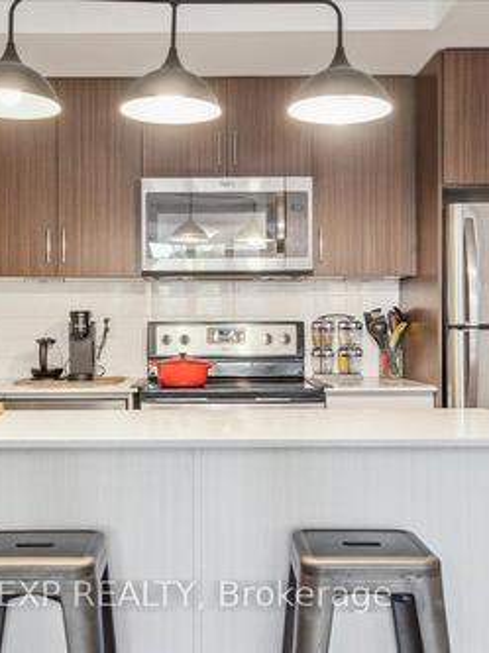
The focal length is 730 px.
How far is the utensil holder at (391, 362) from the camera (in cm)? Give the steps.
Endpoints: (398, 346), (398, 378)
Actual size ~ 15.7 cm
Apparent size = 378 - 346 = 32 px
Distance = focal length * actual size / apparent size = 730 * 15.7 / 32 = 358.2 cm
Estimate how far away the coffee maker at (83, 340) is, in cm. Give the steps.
Endpoints: (82, 309), (82, 379)
Actual size ~ 34.5 cm
Apparent size = 379 - 309 = 70 px
Distance = focal length * actual size / apparent size = 730 * 34.5 / 70 = 359.8 cm
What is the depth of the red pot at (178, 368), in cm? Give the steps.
Endpoints: (152, 366), (212, 366)
Actual size ~ 26.6 cm
Apparent size = 212 - 152 = 60 px
Distance = focal length * actual size / apparent size = 730 * 26.6 / 60 = 323.6 cm
